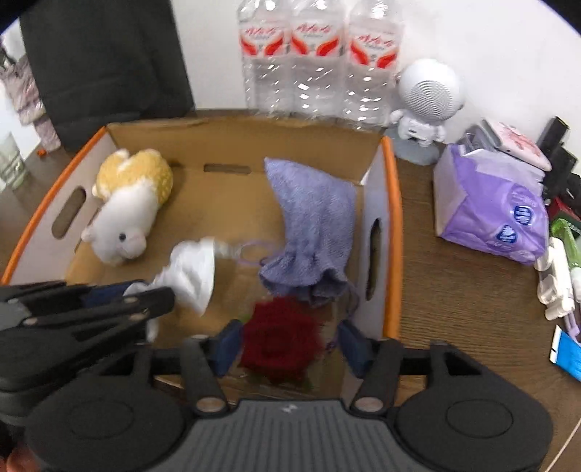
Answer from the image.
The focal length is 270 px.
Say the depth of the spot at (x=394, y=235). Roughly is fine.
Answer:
16 cm
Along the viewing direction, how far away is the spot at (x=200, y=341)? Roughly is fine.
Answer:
9 cm
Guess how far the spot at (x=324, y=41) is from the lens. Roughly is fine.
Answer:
21 cm
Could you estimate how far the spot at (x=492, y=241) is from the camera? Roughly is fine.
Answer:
21 cm
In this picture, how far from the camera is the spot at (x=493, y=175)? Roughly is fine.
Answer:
20 cm
